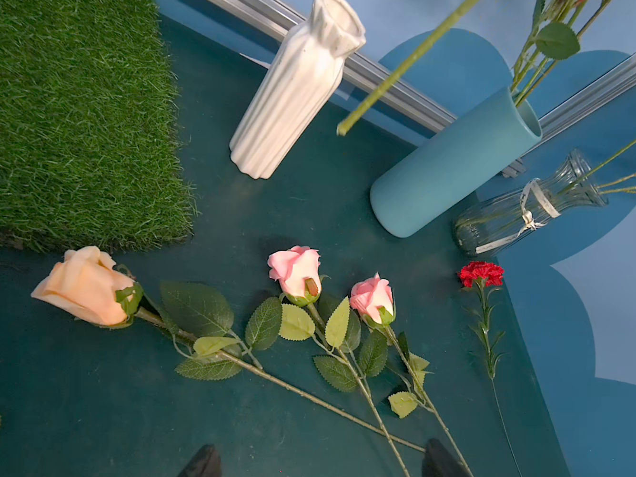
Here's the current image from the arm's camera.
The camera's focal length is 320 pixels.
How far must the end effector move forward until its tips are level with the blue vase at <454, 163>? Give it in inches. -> 13.1
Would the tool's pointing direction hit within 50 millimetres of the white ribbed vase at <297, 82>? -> nope
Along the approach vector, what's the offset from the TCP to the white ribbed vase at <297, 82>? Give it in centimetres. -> 24.2
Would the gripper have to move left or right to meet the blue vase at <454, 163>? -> right
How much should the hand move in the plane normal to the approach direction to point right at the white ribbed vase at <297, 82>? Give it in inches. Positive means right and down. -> -0.8, -3.7
